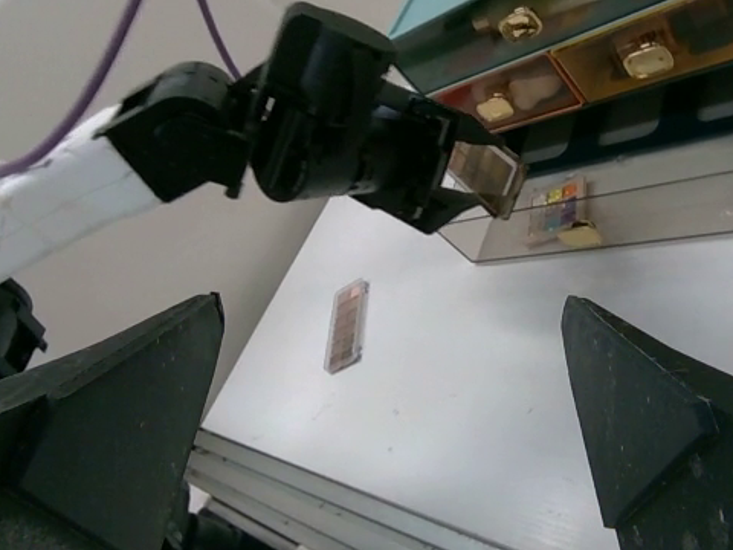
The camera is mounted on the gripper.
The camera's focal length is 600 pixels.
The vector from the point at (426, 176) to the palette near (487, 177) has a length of 59 millimetres.
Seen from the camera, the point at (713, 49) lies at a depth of 454 millimetres.
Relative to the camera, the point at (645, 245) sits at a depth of 526 millimetres.
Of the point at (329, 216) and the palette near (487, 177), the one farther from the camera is the point at (329, 216).
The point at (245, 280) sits 1024 millimetres from the camera.
